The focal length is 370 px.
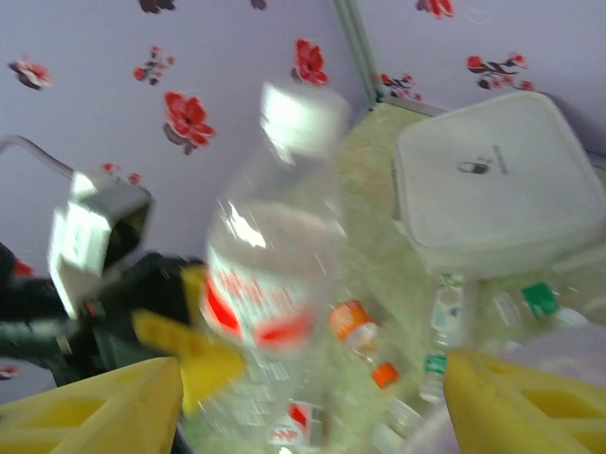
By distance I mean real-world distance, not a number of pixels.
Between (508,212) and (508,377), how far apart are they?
430 millimetres

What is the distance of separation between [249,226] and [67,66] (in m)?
0.541

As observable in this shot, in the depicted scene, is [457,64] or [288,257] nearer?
[288,257]

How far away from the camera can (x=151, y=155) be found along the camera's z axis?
2.150ft

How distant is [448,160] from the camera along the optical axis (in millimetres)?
532

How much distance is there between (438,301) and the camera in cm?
45.4

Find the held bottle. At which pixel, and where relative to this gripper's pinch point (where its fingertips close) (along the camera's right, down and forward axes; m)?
(275, 255), offset (-0.015, -0.024, 0.068)

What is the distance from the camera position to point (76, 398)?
0.071 metres

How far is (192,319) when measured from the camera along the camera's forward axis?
0.728 feet

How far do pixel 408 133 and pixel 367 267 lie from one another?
224mm

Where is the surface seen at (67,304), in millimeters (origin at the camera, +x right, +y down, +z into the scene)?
(-132, 42, 202)

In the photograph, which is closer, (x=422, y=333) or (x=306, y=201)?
(x=306, y=201)

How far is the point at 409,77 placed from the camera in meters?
0.753

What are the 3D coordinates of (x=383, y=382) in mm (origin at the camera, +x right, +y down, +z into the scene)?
(95, 188, 446)

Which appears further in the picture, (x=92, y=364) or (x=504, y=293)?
(x=504, y=293)

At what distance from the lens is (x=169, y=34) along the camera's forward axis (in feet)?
1.910

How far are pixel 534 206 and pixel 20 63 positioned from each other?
69.5 centimetres

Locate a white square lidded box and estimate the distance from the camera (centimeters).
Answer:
(492, 180), 48.2 centimeters

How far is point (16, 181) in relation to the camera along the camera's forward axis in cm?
55.7
